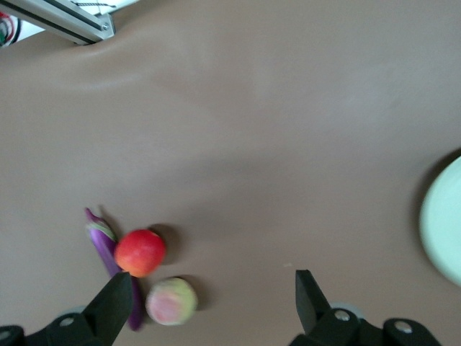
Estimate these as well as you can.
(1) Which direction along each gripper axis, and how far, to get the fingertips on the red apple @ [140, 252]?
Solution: Left by 139 mm; down by 104 mm; forward by 288 mm
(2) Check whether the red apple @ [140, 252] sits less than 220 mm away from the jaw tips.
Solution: No
